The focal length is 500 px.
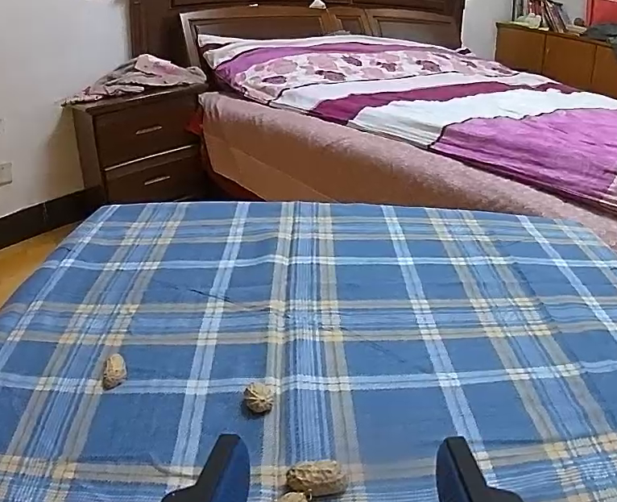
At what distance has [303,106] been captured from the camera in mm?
1490

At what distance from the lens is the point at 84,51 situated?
5.679 ft

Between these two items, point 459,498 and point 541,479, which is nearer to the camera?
point 459,498

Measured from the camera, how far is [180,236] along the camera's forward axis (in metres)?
0.469

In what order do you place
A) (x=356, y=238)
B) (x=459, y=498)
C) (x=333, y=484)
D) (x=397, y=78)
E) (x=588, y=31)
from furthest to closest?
(x=588, y=31)
(x=397, y=78)
(x=356, y=238)
(x=333, y=484)
(x=459, y=498)

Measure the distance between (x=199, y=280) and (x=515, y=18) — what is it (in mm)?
3733

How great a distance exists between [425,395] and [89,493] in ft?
0.647

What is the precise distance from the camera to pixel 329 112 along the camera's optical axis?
140.6 centimetres

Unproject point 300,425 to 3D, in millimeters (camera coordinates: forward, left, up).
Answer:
(257, 5, -94)

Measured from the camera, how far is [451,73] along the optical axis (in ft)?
6.927

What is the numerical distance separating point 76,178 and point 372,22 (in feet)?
5.451

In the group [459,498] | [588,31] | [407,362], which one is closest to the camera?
[459,498]

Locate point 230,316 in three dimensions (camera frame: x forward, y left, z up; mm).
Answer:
(351, 56, -46)

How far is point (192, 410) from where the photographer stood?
267 mm

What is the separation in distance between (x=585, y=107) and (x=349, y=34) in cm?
119.6

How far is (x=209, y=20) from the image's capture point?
191.7cm

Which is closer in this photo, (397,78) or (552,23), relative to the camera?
(397,78)

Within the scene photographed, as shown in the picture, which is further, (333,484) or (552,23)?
(552,23)

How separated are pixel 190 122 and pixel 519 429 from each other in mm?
1726

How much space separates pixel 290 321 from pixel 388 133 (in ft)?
3.139

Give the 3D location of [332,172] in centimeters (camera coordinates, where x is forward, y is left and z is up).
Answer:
(126.8, -5.9, 20.2)

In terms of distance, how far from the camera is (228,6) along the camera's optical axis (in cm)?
199.7

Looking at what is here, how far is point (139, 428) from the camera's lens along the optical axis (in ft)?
0.832
